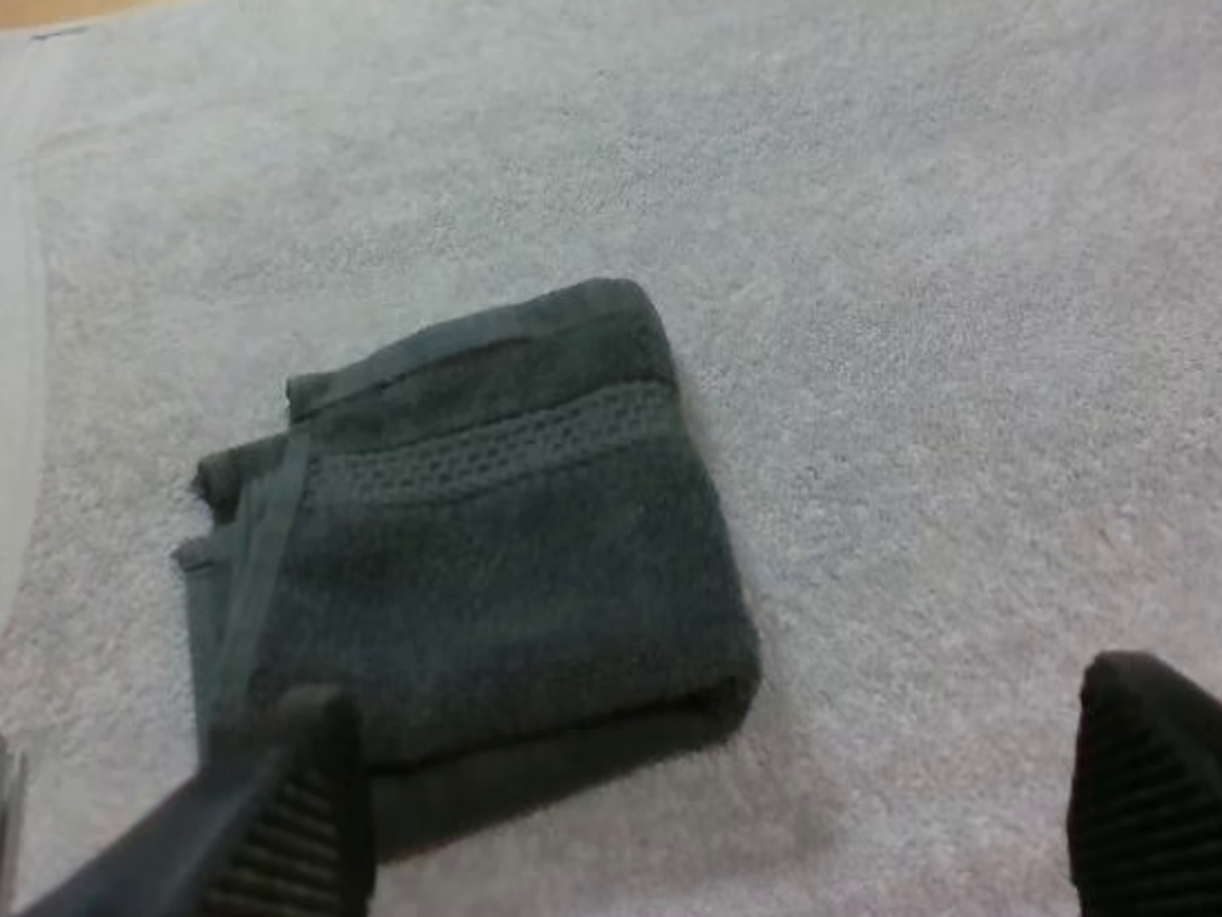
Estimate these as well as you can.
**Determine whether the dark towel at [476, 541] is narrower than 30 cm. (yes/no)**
Yes.

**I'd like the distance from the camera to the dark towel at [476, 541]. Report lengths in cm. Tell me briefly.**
Depth: 36.2 cm.

